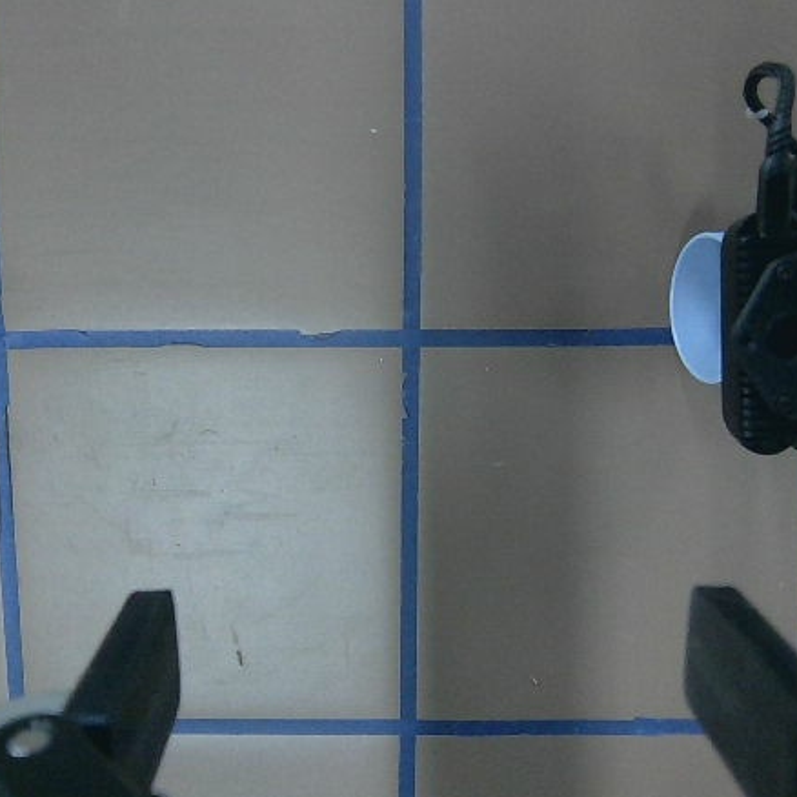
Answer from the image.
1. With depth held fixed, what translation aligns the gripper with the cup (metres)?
right: 0.159 metres, up: 0.022 metres
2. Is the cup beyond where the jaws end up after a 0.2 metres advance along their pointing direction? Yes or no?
yes
